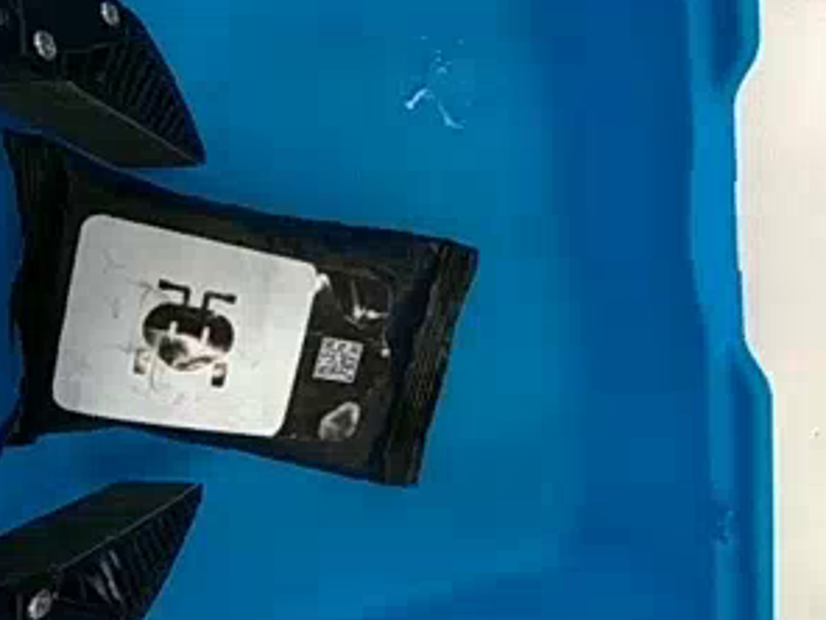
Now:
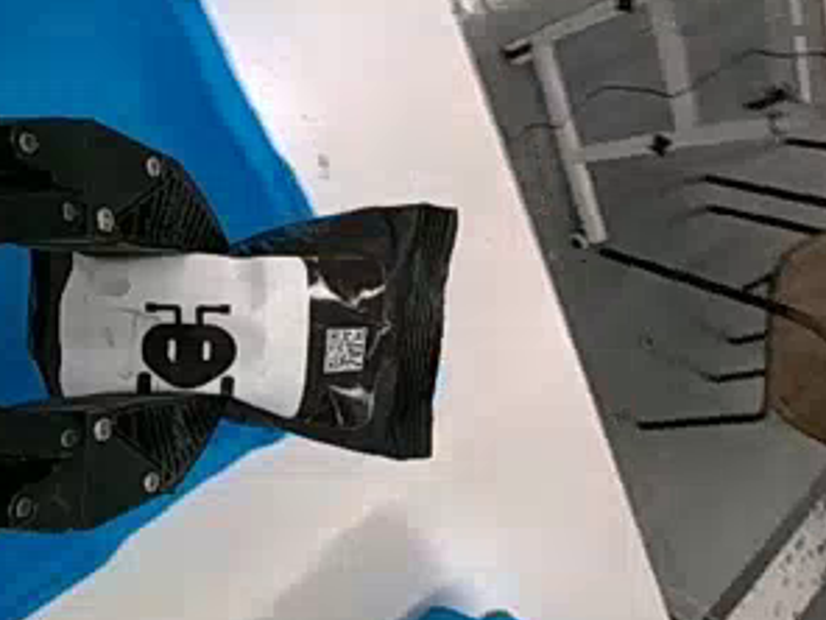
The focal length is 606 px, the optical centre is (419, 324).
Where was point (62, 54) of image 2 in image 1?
[462, 110]
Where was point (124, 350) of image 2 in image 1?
moved
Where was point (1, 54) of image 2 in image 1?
[389, 96]
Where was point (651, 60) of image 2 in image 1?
out of view
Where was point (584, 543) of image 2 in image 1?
out of view
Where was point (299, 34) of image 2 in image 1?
[770, 145]
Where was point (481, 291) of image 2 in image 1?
out of view
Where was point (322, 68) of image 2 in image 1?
[780, 197]
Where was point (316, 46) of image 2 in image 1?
[786, 165]
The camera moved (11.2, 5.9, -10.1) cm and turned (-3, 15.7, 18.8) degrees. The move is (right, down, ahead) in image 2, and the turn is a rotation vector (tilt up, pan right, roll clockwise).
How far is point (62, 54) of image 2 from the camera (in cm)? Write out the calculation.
Match in image 1: (462, 110)
Lens distortion: small
Without the rotation = (462, 110) rotated by (3, -15.7, -18.8) degrees = (215, 91)
Shift in x = 215 - 62 = 153 px
Pixels from centre = 215 - 419 = -204 px
Depth = (focal length × move right - pixels from centre × move ahead) / shift = (606 × 11.2 - (-204) × (-10.1)) / 153 = (6787.2 - 2060.4) / 153 = 4726.8 / 153 = 30.9 cm
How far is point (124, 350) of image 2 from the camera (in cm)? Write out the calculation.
Match in image 1: it moved, so can't triangulate
Depth ≈ 14.8 cm
